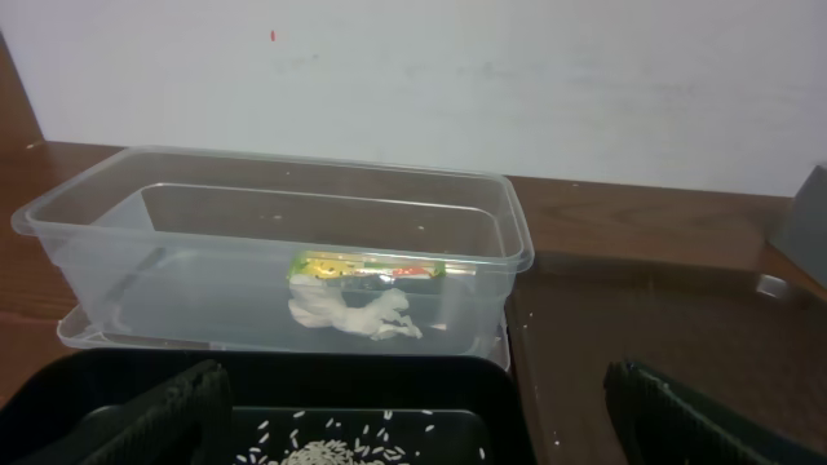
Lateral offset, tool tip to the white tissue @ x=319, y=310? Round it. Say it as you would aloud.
left: seven centimetres
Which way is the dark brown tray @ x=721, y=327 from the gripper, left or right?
right
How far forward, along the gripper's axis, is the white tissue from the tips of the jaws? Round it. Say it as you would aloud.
sixteen centimetres
